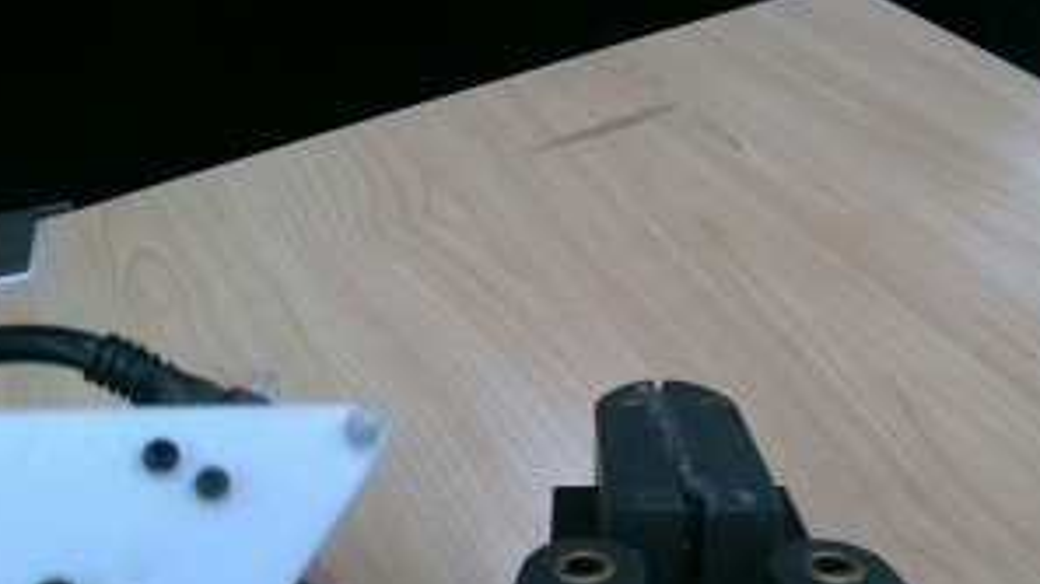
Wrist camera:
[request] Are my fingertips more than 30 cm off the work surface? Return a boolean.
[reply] false
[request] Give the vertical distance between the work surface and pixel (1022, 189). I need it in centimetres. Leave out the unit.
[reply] 0.0
